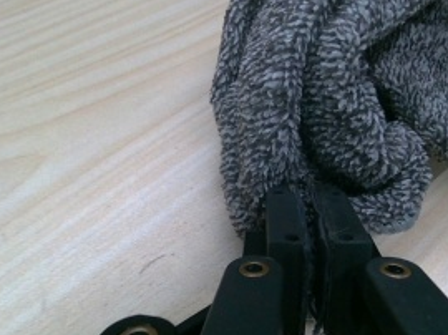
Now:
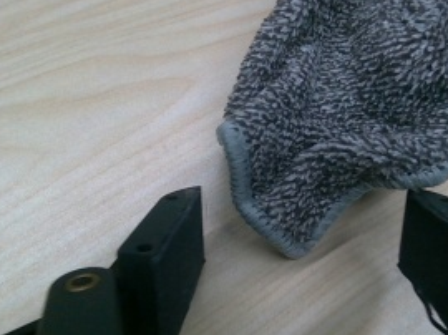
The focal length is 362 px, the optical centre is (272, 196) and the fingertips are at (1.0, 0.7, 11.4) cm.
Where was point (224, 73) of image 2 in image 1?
[80, 144]
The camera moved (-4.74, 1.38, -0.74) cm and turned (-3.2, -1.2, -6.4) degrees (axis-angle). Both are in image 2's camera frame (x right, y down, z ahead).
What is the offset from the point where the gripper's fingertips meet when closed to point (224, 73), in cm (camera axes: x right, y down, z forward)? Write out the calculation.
Same point in image 1: (80, 144)
Lens distortion: small
Corrected for the turn = (80, 144) rotated by (3.2, 1.2, 6.4) degrees = (96, 103)
Shift in x = 96 - 224 = -128 px
Pixels from centre = 96 - 272 = -176 px
Depth = (focal length × move right - pixels from centre × move ahead) / shift = (362 × (-4.74) - (-176) × (-0.74)) / (-128) = (-1715.88 - 130.24) / (-128) = -1846.12 / (-128) = 14.4 cm
Right of the camera = (x - centre x) × depth / focal length = (224 - 272) × 14.4 / 362 = -1.9 cm
Down from the camera = (y - centre y) × depth / focal length = (73 - 196) × 14.4 / 362 = -4.9 cm
Offset = (right, down, depth) - fingertips = (-1.9, -4.9, 14.4) - (1.0, 0.7, 11.4) = (-2.9, -5.6, 3.0) cm
Would the fingertips close on that exact spot? no
